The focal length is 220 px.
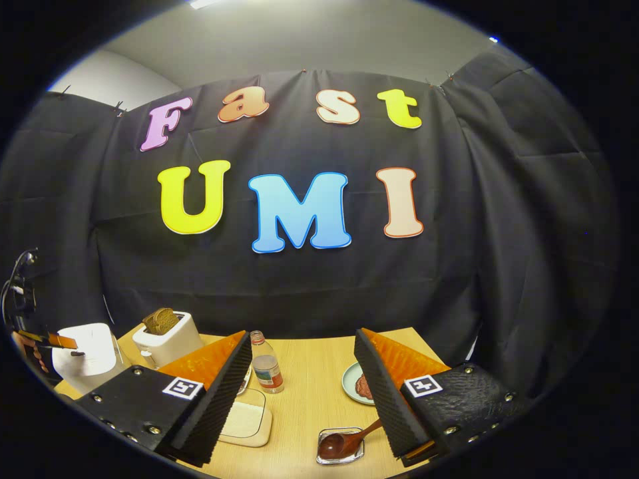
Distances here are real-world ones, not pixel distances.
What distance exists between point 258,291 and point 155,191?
2.062 feet

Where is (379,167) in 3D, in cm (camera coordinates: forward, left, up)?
(74.5, -22.9, 30.3)

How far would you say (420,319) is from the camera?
735 mm

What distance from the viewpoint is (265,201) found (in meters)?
0.715

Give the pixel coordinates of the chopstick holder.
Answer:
(324,458)

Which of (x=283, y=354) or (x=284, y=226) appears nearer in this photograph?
(x=283, y=354)

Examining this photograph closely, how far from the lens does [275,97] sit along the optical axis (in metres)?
0.710

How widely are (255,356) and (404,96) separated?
1266 millimetres

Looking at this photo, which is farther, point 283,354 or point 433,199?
point 433,199

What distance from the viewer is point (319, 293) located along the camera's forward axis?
2.390 ft

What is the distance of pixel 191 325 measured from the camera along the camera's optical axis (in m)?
0.487

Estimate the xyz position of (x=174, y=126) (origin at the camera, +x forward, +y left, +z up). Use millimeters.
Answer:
(661, 630, 584)

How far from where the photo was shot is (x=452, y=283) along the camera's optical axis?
73.4 cm

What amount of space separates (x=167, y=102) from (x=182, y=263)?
924 mm

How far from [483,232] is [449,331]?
0.486 metres

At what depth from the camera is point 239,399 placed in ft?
1.134

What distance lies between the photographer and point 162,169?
2.191 feet

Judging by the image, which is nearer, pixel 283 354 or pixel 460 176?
pixel 283 354
